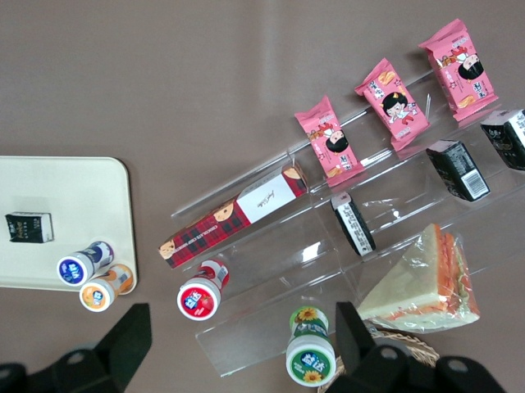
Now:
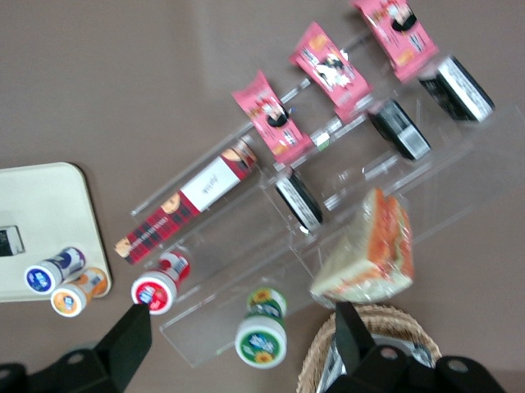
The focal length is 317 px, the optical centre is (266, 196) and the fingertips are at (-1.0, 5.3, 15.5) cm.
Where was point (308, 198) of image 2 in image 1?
[365, 224]
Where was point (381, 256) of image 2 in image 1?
[449, 291]
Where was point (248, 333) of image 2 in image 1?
[301, 351]
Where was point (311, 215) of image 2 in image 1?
[365, 241]
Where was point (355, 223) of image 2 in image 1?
[413, 255]
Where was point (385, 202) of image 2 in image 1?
[443, 238]
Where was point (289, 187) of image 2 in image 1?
[348, 211]
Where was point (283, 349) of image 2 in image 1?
[333, 369]
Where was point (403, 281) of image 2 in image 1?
[470, 318]
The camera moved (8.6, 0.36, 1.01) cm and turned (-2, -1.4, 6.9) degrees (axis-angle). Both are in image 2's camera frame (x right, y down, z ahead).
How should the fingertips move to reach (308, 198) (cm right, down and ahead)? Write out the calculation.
In image 1: (365, 224)
Lens distortion: small
With the camera's turn undone = (365, 224) rotated by (2, 1.4, -6.9) degrees = (375, 200)
Shift in x = 375 - 308 = 67 px
Pixels from centre = 375 - 266 = 109 px
Depth = (focal length × move right - pixels from centre × move ahead) / shift = (317 × 8.6 - 109 × 1.01) / 67 = (2726.2 - 110.09) / 67 = 2616.11 / 67 = 39.0 cm
Right of the camera = (x - centre x) × depth / focal length = (308 - 266) × 39.0 / 317 = 5.2 cm
Down from the camera = (y - centre y) × depth / focal length = (198 - 196) × 39.0 / 317 = 0.2 cm
Offset = (right, down, depth) - fingertips = (5.2, 0.2, 39.0) - (-1.0, 5.3, 15.5) = (6.2, -5.1, 23.5) cm
Between the fingers? no
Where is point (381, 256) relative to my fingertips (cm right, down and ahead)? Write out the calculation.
In image 1: (449, 291)
Lens distortion: small
With the camera's turn undone = (449, 291) rotated by (2, 1.4, -6.9) degrees = (467, 257)
Shift in x = 467 - 381 = 86 px
Pixels from centre = 467 - 266 = 201 px
Depth = (focal length × move right - pixels from centre × move ahead) / shift = (317 × 8.6 - 201 × 1.01) / 86 = (2726.2 - 203.01) / 86 = 2523.19 / 86 = 29.3 cm
Right of the camera = (x - centre x) × depth / focal length = (381 - 266) × 29.3 / 317 = 10.6 cm
Down from the camera = (y - centre y) × depth / focal length = (256 - 196) × 29.3 / 317 = 5.5 cm
Offset = (right, down, depth) - fingertips = (10.6, 5.5, 29.3) - (-1.0, 5.3, 15.5) = (11.6, 0.2, 13.8) cm
Between the fingers? no
